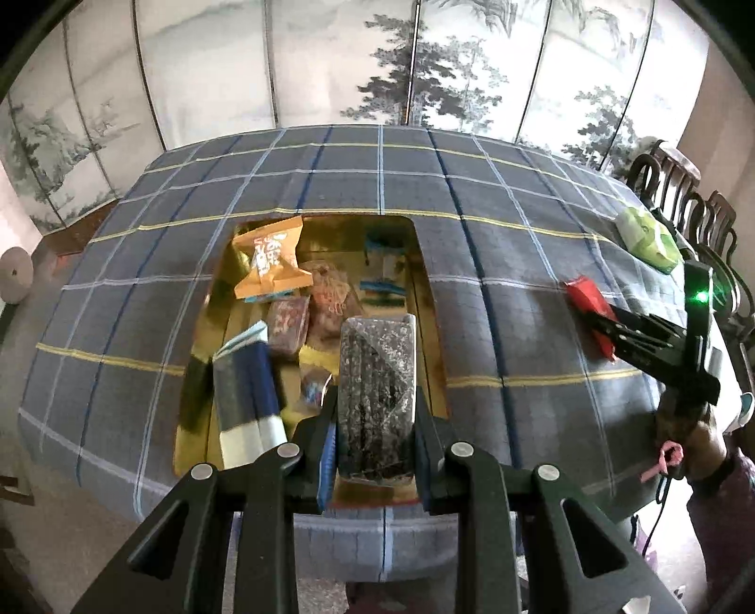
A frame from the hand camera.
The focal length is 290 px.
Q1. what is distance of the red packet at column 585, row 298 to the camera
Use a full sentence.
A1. The camera depth at the red packet at column 585, row 298 is 255 millimeters.

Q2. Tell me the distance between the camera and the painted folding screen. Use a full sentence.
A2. The painted folding screen is at a depth of 707 millimeters.

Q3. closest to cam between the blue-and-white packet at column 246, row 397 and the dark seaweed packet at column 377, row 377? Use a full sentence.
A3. Between the blue-and-white packet at column 246, row 397 and the dark seaweed packet at column 377, row 377, the one closer to the camera is the dark seaweed packet.

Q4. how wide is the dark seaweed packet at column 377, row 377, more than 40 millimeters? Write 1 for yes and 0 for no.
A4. 0

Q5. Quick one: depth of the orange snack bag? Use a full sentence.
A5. From the lens, the orange snack bag is about 221 millimeters away.

